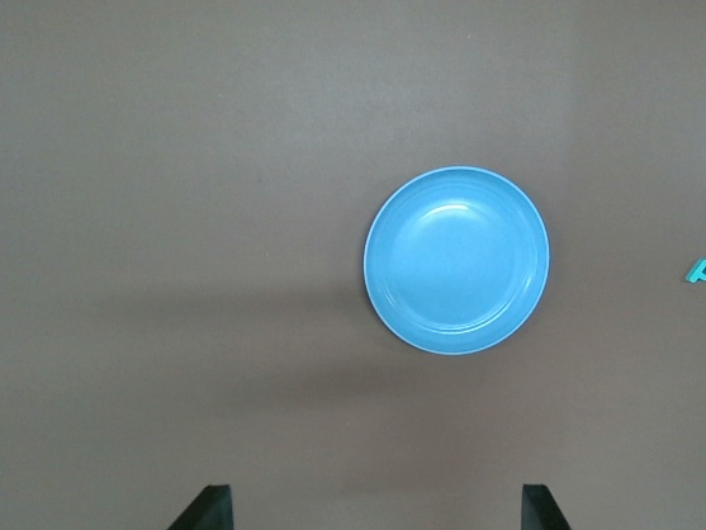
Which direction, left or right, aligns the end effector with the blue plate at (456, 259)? For the blue plate at (456, 259), it's right.
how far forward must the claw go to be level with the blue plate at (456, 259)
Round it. Something like 38 centimetres.
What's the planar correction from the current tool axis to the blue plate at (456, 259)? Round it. Go 6 centimetres to the right and 8 centimetres up.
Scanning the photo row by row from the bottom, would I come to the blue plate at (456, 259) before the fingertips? No.
